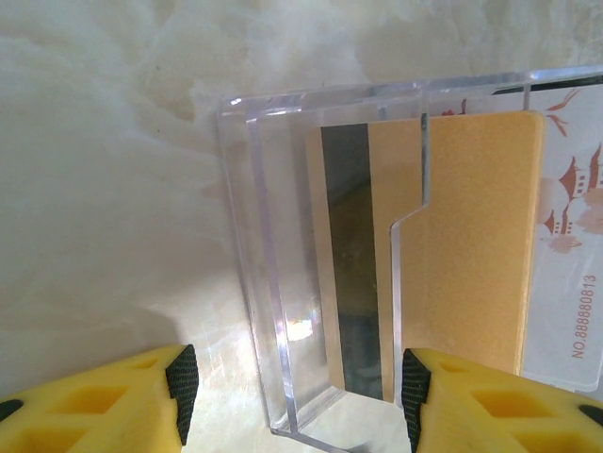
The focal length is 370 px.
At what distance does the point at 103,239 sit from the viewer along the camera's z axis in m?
0.079

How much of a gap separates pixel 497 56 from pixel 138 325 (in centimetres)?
19.8

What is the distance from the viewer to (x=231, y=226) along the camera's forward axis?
0.100 m

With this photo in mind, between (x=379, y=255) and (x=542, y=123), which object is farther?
(x=379, y=255)

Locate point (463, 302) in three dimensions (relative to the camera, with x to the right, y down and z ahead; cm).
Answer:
(4.2, 1.8, 9.2)

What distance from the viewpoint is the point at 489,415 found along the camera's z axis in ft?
0.197

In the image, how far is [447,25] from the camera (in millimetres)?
149

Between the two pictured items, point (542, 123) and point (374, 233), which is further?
point (374, 233)

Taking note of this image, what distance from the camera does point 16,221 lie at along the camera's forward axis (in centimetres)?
6.9

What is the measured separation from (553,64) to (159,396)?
28.2 cm

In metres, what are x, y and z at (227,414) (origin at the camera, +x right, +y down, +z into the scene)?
(-0.020, 0.055, 0.110)

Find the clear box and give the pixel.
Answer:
(264,264)

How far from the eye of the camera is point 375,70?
0.126 meters

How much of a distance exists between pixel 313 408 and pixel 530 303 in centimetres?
8.1

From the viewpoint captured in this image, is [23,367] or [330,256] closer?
[23,367]

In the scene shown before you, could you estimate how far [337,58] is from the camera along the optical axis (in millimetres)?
114

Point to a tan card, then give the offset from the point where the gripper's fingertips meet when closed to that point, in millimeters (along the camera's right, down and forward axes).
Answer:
[471,245], offset (41, -30, -7)

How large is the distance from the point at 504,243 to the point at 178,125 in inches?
3.13

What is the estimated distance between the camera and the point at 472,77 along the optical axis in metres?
0.163
